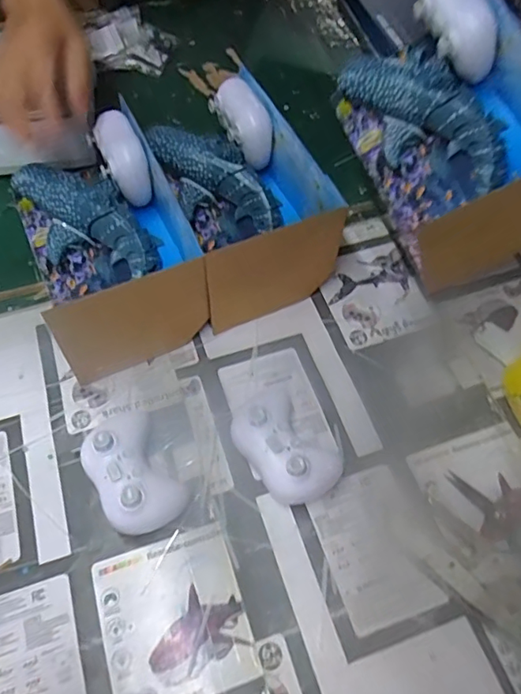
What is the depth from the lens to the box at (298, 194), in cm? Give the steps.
Edges: (260, 86), (216, 332)
True size parallel to the image plane ~ 29.8 cm
Apparent size = sqrt((260 - 216)**2 + (332 - 86)**2) = 250 px
Focal length ~ 530 px
Depth = focal length * true size / apparent size = 530 * 29.8 / 250 = 63.2 cm
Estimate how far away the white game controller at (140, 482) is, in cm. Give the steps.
Edges: (103, 420), (162, 527)
True size parallel to the image plane ~ 11.2 cm
Apparent size = sqrt((162 - 103)**2 + (527 - 420)**2) = 122 px
Depth = focal length * true size / apparent size = 530 * 11.2 / 122 = 48.7 cm
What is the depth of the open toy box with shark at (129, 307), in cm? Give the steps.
Edges: (121, 98), (81, 384)
True size parallel to the image plane ~ 32.5 cm
Apparent size = sqrt((121 - 81)**2 + (384 - 98)**2) = 289 px
Depth = focal length * true size / apparent size = 530 * 32.5 / 289 = 59.6 cm
